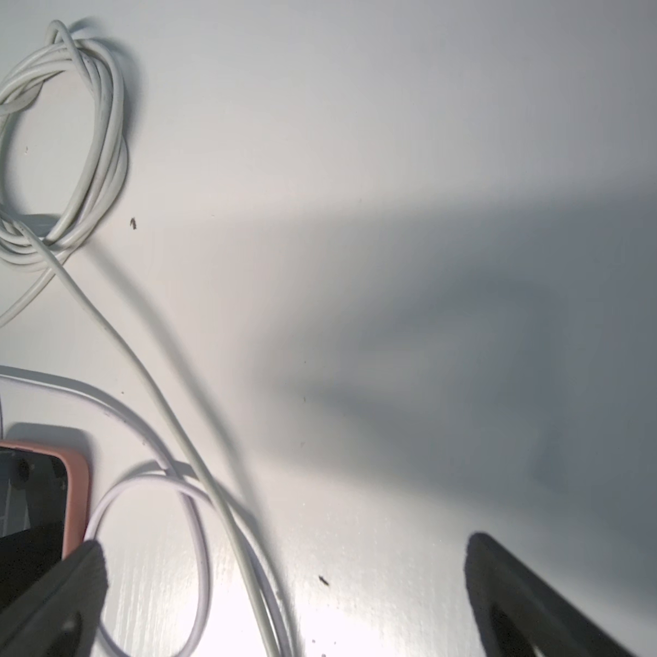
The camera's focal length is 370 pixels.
Right now, the phone is 6.0 inches from the gripper tips.
